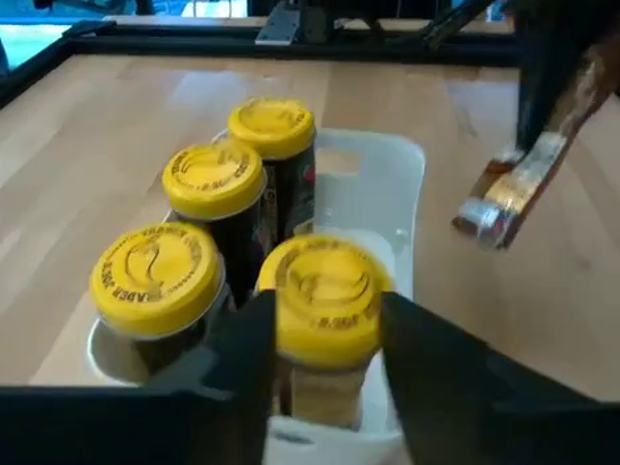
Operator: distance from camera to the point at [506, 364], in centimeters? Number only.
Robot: 6.9
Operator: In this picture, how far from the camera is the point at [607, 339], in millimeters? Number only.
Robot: 270
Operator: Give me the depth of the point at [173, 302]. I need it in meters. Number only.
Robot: 0.145
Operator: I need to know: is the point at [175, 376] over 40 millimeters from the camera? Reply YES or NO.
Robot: YES
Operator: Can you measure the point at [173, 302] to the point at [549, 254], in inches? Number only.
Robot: 11.2
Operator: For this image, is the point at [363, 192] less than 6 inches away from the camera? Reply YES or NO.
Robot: NO
